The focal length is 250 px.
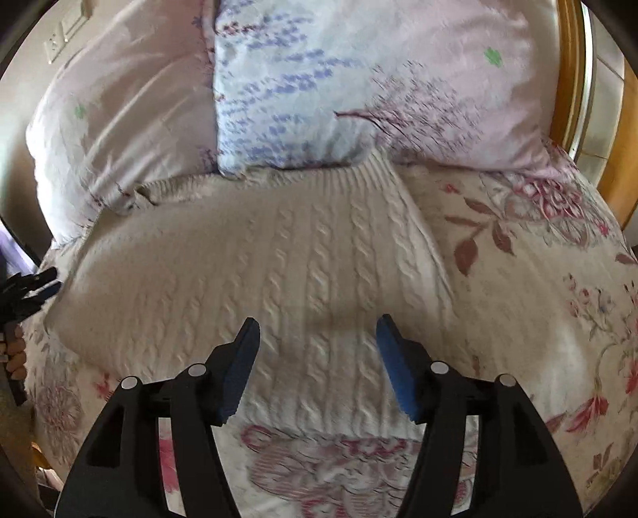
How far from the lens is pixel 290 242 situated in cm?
18.3

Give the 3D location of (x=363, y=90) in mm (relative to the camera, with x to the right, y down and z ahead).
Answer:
(39, -148, 176)

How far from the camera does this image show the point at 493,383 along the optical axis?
0.061m

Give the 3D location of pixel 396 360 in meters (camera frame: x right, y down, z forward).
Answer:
(0.031, 0.040, 0.087)

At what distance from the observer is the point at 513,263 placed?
0.473 feet

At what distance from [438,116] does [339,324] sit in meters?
0.193

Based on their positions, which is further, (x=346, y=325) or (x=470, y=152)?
(x=470, y=152)

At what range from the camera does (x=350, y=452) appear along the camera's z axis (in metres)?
0.095

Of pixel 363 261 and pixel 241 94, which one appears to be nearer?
pixel 363 261

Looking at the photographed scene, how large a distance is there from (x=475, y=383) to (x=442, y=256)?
11.3 cm

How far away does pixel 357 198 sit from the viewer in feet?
0.645

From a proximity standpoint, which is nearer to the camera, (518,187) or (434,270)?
(434,270)

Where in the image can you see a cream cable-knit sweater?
[279, 271]

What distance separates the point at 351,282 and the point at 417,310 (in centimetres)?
4.4

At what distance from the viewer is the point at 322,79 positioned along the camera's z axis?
0.582ft

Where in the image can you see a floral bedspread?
(538, 287)

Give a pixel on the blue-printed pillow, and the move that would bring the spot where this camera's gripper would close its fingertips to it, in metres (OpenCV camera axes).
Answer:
[287,92], offset (-0.030, -0.193, 0.062)

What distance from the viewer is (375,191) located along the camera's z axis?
0.197 meters

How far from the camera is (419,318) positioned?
0.123 m

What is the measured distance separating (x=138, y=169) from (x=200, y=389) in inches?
12.58
